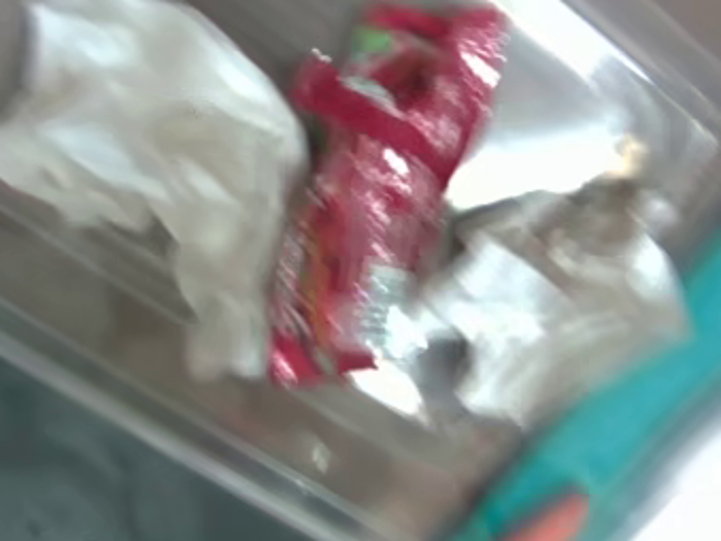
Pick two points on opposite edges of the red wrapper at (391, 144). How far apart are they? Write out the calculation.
Physical size ≈ 12.3 cm
Edge pixels: (368, 367), (405, 9)
Apparent size = √((405 - 368)² + (367 - 9)²) = 360 px
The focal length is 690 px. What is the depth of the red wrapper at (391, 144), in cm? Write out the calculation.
Depth = focal length · physical size / apparent size = 690 · 12.3 / 360 = 23.6 cm
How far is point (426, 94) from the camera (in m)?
0.22
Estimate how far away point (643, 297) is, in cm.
22.1
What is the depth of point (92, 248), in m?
0.27
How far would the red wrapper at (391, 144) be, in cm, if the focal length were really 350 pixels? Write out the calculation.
Depth = focal length · physical size / apparent size = 350 · 12.3 / 360 = 12.0 cm
